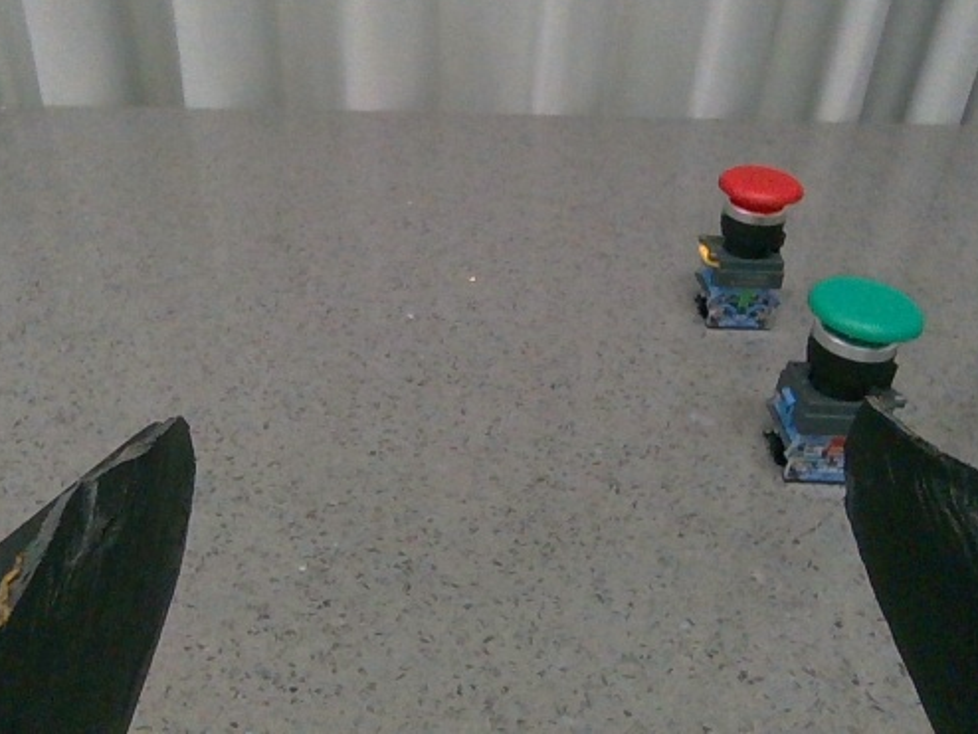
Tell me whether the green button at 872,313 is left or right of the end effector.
I'd say right.
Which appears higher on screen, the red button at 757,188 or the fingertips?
The red button at 757,188 is higher in the image.
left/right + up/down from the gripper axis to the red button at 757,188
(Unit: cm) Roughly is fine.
To center the red button at 757,188 on the tool axis, the gripper moves 14 centimeters to the right and 8 centimeters down.
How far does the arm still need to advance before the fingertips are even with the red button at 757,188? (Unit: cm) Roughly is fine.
26 centimeters forward.
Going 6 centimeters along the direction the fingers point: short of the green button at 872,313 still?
yep
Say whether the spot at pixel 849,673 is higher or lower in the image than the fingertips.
In the image, the spot at pixel 849,673 appears lower than the fingertips.
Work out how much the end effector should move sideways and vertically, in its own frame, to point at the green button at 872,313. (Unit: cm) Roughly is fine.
To line the gripper up with the green button at 872,313 in its own frame, it should move 14 centimeters to the right and 8 centimeters down.
